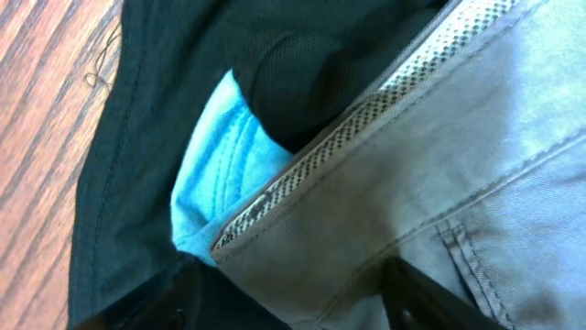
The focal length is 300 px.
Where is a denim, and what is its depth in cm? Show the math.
Position in the image: (234, 159)
Opposite edges: (172, 235), (256, 119)
Apparent span = √((256 − 172)² + (235 − 119)²) = 143 px
Actual span ≈ 4.5 cm
Distance from the camera = focal length × actual span ÷ apparent span = 300 × 4.5 ÷ 143 = 9.4 cm
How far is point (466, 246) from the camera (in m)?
0.084
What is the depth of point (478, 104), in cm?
7.6
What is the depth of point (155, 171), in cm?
10.0
